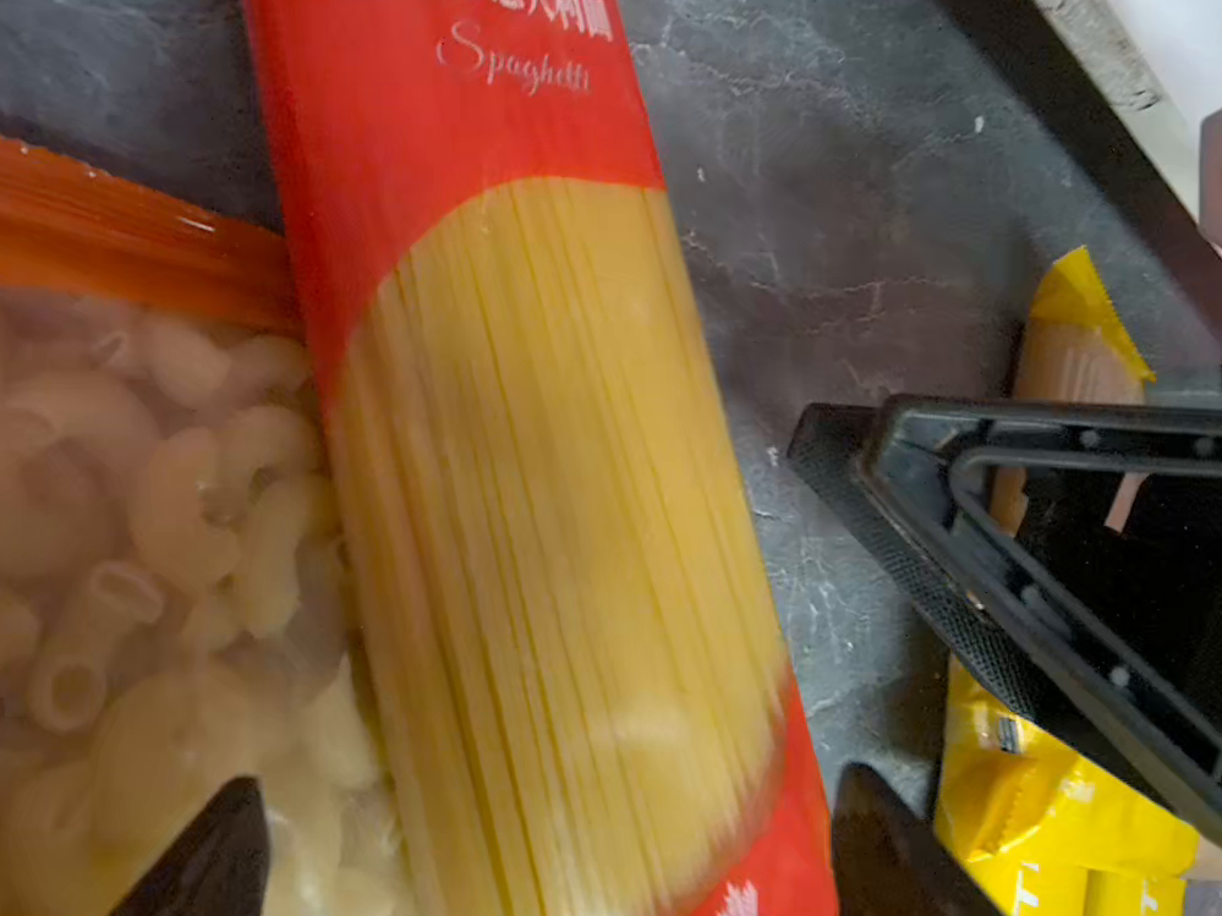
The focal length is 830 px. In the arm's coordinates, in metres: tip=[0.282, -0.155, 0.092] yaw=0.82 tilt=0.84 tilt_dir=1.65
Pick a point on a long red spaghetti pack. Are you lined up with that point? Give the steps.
Long red spaghetti pack: at (612, 805)
Spot straight below the gripper: (420, 750)
Gap right in the image ≈ 0.024 m
Gap up in the image ≈ -0.009 m
Image right, in the arm's axes = (cos(yaw), sin(yaw)) = (cos(0.82), sin(0.82)) = (0.682, 0.731)
Image up, in the arm's axes = (-sin(yaw), cos(yaw)) = (-0.731, 0.682)
Move = gap right × image right + gap up × image up = 0.024 × (0.682, 0.731) + (-0.009) × (-0.731, 0.682) = (0.023, 0.011) m
Target = tip + move = (0.282, -0.155) + (0.023, 0.011) = (0.305, -0.144) m
Length of the move = √(0.023² + 0.011²) = 0.025 m
Lined up (within 0.02 m)? 0.025 ≥ 0.02, so no
